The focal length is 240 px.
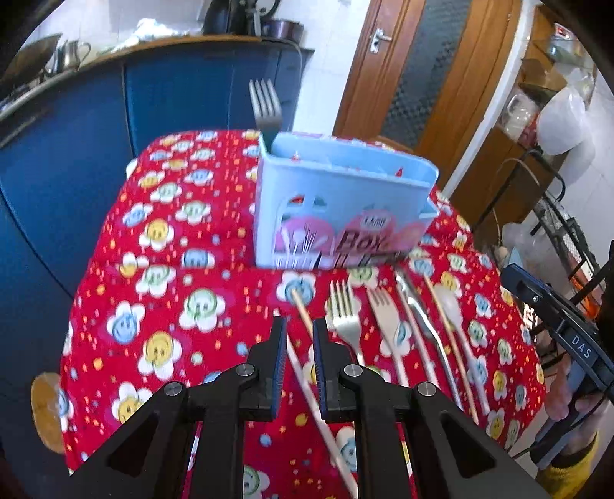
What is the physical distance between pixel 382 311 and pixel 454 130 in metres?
1.522

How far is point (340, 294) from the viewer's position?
0.710ft

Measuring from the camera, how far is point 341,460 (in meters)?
0.127

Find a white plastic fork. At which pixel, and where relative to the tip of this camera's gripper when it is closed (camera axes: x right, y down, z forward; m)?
[386,319], offset (0.078, 0.016, 0.073)

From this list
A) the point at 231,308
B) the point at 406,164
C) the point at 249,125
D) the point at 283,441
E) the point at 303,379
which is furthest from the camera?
the point at 249,125

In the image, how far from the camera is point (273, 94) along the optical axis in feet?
0.525

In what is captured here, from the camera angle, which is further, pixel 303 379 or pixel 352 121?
pixel 352 121

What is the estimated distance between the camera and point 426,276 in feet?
0.839

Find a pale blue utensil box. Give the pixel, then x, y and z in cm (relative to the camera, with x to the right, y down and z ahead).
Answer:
[342, 207], at (3.2, -4.4, 18.3)

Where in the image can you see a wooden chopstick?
(307, 326)

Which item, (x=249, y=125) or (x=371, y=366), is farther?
(x=249, y=125)

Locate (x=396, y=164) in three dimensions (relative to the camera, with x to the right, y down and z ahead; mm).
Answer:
(104, -108, 230)

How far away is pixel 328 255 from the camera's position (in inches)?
8.87

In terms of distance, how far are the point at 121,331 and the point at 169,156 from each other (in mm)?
289

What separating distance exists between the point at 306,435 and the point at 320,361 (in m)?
0.101

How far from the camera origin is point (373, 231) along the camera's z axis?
212 millimetres

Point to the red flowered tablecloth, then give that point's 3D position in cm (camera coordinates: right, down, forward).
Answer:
(161, 299), at (-12.3, 3.2, 18.1)

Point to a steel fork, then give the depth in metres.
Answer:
[345, 315], 0.205 metres

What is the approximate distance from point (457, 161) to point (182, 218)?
1633 millimetres

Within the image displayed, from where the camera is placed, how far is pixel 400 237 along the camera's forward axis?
0.757 ft

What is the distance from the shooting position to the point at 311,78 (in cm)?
119.3

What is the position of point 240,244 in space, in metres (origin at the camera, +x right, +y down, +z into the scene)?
(-0.067, -0.020, 0.255)

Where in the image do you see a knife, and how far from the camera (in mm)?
(418, 311), 219 mm
